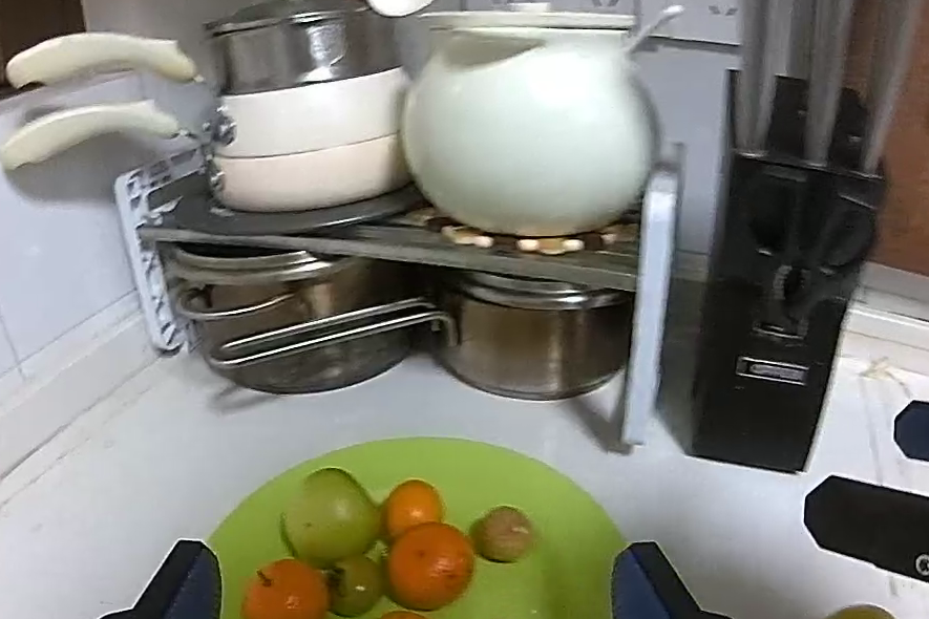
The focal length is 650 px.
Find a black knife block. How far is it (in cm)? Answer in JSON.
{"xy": [780, 299], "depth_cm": 32.2}
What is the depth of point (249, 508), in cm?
35.2
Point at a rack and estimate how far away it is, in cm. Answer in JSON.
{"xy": [644, 289], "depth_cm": 32.5}
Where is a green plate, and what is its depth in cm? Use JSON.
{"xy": [560, 614], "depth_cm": 29.2}
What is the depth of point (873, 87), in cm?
21.6
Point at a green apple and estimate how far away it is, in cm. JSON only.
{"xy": [329, 514], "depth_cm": 31.2}
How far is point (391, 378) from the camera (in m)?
0.498
